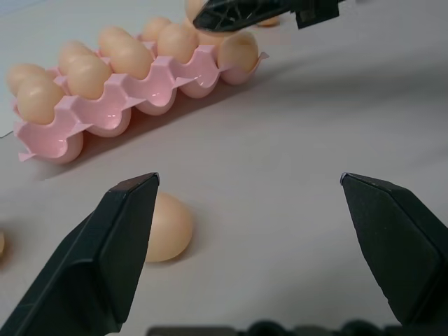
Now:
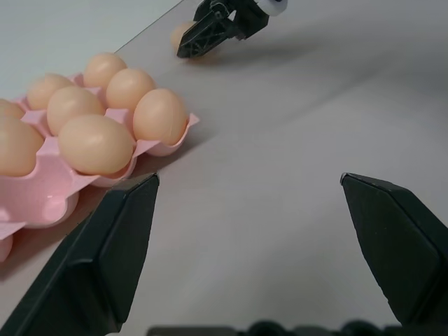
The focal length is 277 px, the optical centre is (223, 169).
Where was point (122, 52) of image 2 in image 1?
hidden
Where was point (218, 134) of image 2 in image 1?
[281, 74]
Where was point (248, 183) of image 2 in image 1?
[303, 104]
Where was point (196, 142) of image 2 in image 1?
[263, 78]
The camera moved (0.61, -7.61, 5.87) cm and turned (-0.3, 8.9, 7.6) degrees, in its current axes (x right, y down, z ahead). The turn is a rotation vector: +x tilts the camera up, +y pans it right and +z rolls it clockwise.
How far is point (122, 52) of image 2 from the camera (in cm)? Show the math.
Same point in image 1: hidden, so can't triangulate
Depth ≈ 34.3 cm
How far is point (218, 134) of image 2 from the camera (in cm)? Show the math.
Same point in image 1: (281, 74)
Lens distortion: small
With the camera's turn undone = (281, 74) rotated by (0.3, -8.9, -7.6) degrees = (224, 70)
Disparity in y = 70 - 134 = -64 px
Pixels from centre = 70 - 169 = -99 px
Depth = (focal length · move down - pixels from centre · move ahead) / disparity = (277 · (-7.61) - (-99) · 5.87) / (-64) = (-2107.97 - (-581.13)) / (-64) = -1526.84 / (-64) = 23.9 cm
